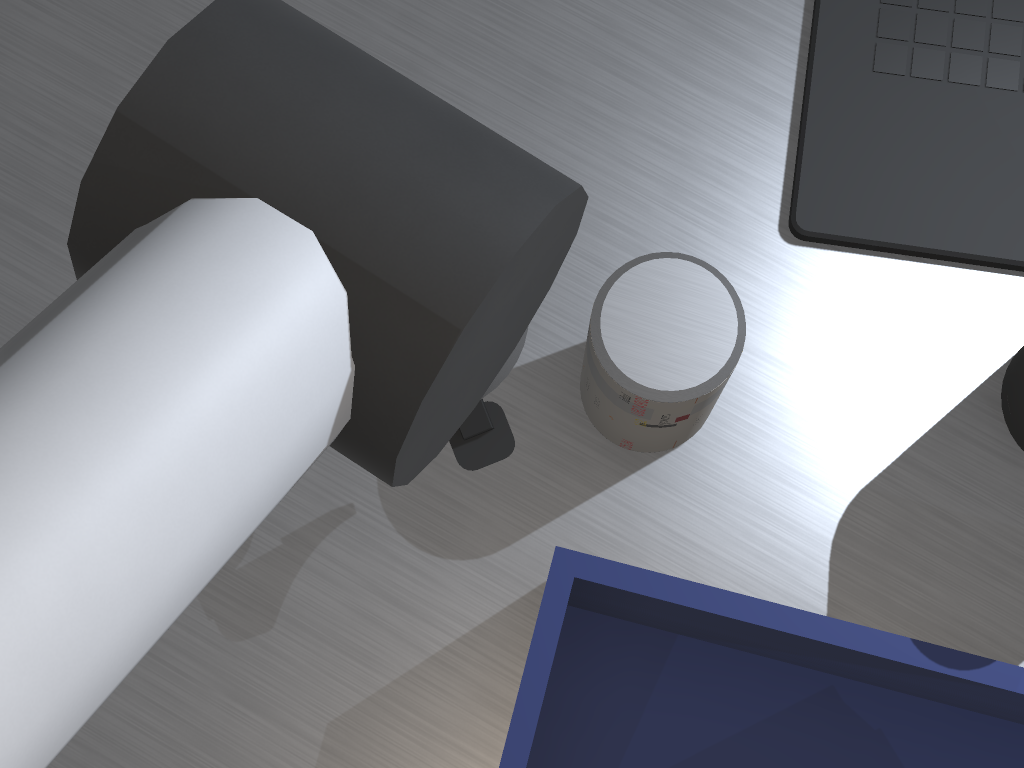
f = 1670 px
Based on this photo, what's the distance between the can at (660,350) and point (492,125)? Reply in plain English.

About 206 millimeters, straight-line.

Could you figure out which of point (121,568) and the can at (660,350) is farther away? Reply in plain English.

Farther: the can at (660,350)

depth of point (722,731)
Reply in plain English.

783 millimeters from the camera.

Estimate the distance between the camera and point (195,363). Reply in plain English.

About 405 millimeters.

